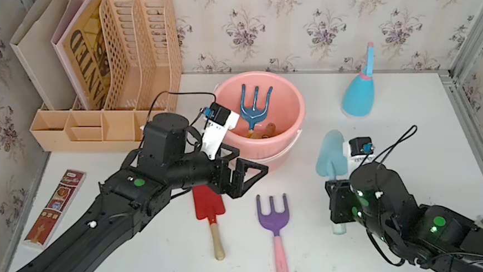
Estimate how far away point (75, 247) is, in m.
0.481
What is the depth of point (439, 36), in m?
1.195
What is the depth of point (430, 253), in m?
0.531
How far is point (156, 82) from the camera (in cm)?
121.2
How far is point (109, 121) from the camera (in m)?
1.038
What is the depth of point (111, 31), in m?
1.075
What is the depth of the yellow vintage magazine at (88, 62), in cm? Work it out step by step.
True span: about 22.6 cm
Opposite edges: (81, 16), (94, 107)
Span in the image = sqrt((94 - 81)^2 + (107 - 16)^2) = 92 px
Focal length: about 400 px
Distance = focal length * true span / span in the image = 400 * 22.6 / 92 = 98.3 cm
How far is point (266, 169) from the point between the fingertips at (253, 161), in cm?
5.1
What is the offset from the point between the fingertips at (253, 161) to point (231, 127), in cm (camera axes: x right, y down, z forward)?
-3.9, -6.7, -6.6
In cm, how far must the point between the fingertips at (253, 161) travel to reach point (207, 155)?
10.8
